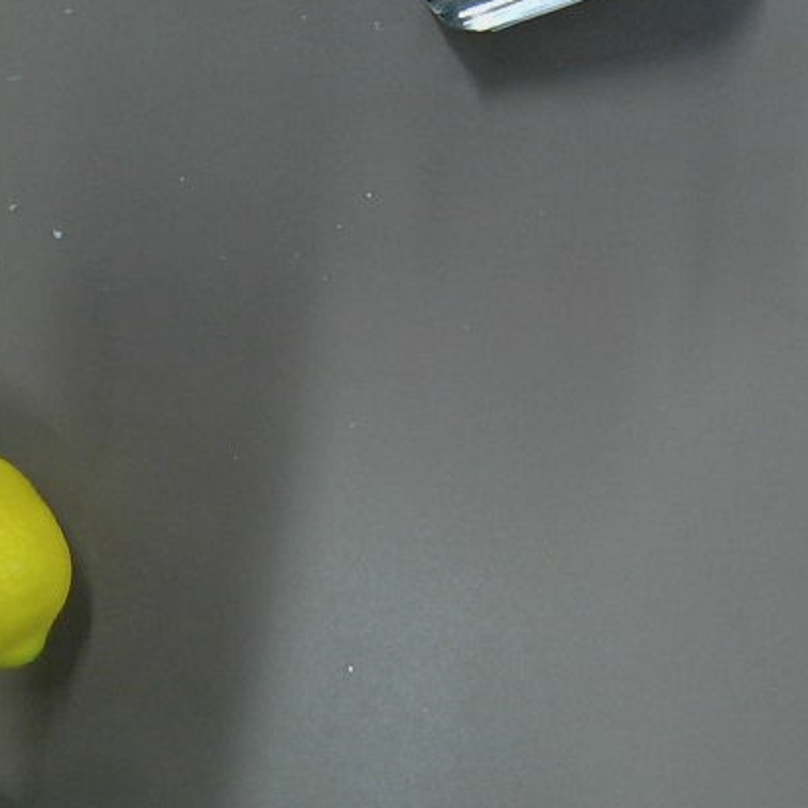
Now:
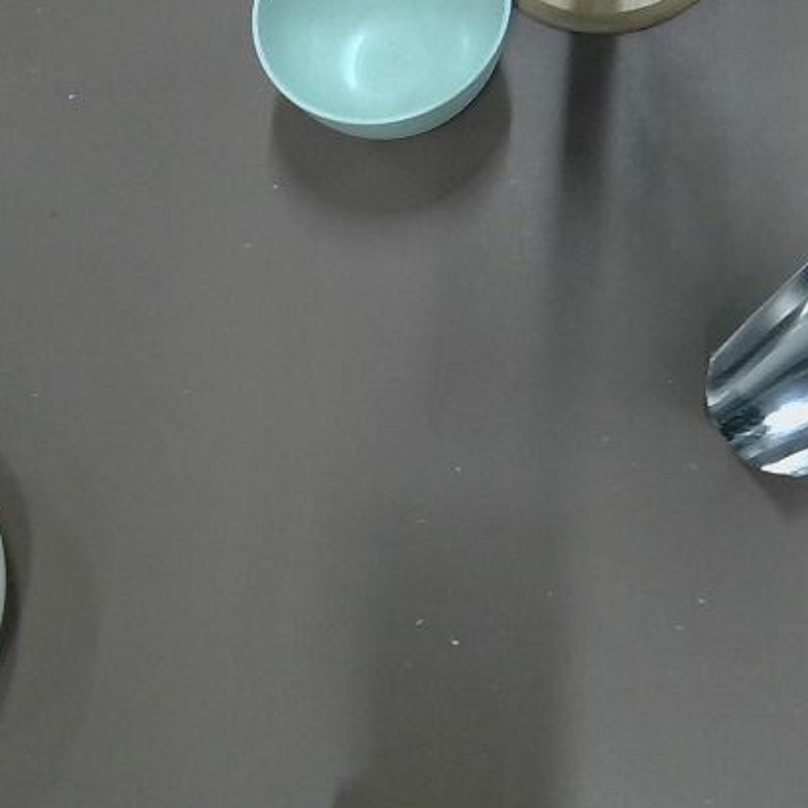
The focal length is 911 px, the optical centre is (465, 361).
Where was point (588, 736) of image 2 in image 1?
[220, 350]
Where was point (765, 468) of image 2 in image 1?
[466, 24]
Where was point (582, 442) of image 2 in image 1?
out of view
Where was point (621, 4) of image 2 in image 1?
out of view
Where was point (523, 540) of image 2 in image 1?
[150, 110]
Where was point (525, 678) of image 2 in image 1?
[146, 281]
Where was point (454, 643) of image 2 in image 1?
[57, 236]
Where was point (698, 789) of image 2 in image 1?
[346, 411]
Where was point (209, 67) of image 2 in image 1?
out of view
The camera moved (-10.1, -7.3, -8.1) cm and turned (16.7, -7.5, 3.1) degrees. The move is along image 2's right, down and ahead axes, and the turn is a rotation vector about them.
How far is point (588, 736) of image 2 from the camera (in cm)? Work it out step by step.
Match in image 1: (220, 350)
Lens distortion: small
Corrected for the turn = (220, 350) rotated by (-16.7, 7.5, -3.1) degrees = (345, 630)
Parallax in x = 345 - 588 = -243 px
Pixels from centre = 345 - 465 = -120 px
Depth = (focal length * move right - pixels from centre * move ahead) / parallax = (911 * (-10.1) - (-120) * (-8.1)) / (-243) = (-9201.1 - 972) / (-243) = -10173.1 / (-243) = 41.9 cm
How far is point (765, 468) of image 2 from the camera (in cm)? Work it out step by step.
Match in image 1: (466, 24)
Lens distortion: small
Corrected for the turn = (466, 24) rotated by (-16.7, 7.5, -3.1) degrees = (573, 300)
Parallax in x = 573 - 765 = -192 px
Pixels from centre = 573 - 465 = 108 px
Depth = (focal length * move right - pixels from centre * move ahead) / parallax = (911 * (-10.1) - 108 * (-8.1)) / (-192) = (-9201.1 - (-874.8)) / (-192) = -8326.3 / (-192) = 43.4 cm
